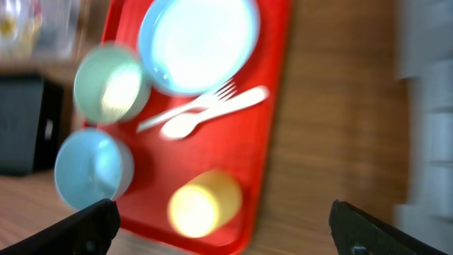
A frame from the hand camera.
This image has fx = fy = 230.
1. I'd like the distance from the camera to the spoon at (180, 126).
33.8 cm from the camera.
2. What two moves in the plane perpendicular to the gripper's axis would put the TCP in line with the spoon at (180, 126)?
Go 6.6 cm left and 6.8 cm down.
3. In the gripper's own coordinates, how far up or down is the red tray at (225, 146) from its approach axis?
The gripper should go 8.9 cm down.
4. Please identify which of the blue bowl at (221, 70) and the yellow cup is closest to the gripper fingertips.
It's the yellow cup that's closer.
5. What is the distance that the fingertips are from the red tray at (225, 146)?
Roughly 23.2 cm.
